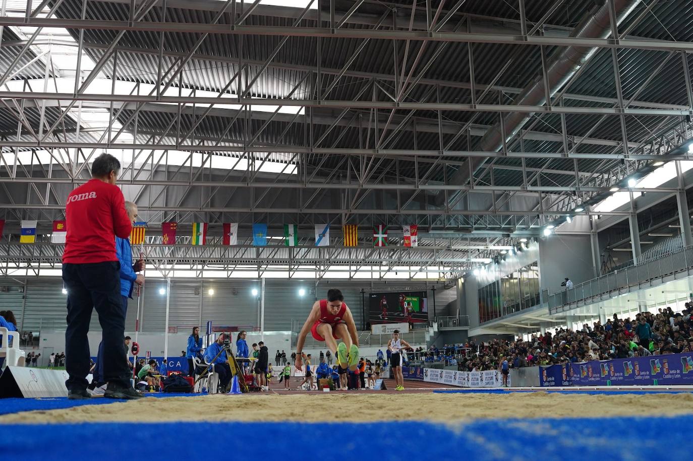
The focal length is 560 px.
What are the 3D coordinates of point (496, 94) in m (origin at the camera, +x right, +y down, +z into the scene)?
(6.02, -5.48, 22.66)

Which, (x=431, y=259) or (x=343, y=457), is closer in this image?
(x=343, y=457)

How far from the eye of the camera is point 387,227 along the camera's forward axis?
3161 centimetres

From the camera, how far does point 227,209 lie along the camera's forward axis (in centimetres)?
2886

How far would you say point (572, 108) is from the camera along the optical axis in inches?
706

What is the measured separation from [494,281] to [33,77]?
35.8 meters

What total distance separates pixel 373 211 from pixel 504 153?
8.26 metres

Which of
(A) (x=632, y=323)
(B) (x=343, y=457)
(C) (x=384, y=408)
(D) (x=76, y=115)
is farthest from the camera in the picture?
(D) (x=76, y=115)

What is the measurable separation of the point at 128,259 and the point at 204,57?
16.1 m

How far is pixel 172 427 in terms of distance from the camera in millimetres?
1764

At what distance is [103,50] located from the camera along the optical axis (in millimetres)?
21094

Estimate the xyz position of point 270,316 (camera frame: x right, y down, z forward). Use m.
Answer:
(-7.00, 7.85, 51.56)

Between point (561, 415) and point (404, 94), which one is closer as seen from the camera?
point (561, 415)

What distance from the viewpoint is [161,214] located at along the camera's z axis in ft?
118

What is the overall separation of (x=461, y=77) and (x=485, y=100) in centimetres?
230

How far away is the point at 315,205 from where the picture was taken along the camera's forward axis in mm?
32531

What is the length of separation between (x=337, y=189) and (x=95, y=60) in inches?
595

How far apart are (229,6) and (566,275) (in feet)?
95.0

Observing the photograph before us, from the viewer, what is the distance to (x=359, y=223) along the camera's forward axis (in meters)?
33.9

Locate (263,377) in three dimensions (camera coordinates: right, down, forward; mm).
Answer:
(-3285, 5795, 22156)

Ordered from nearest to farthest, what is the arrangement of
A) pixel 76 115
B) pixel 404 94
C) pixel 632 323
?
1. pixel 404 94
2. pixel 632 323
3. pixel 76 115

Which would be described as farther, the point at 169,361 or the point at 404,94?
the point at 169,361

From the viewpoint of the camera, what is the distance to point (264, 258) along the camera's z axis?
4522cm
